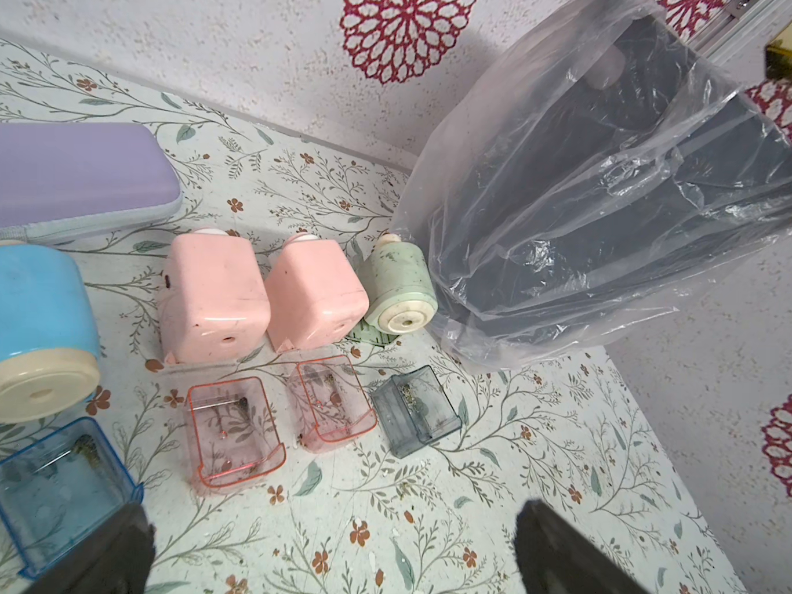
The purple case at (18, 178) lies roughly 274 millimeters from the fingertips.
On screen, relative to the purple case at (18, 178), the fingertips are lower.
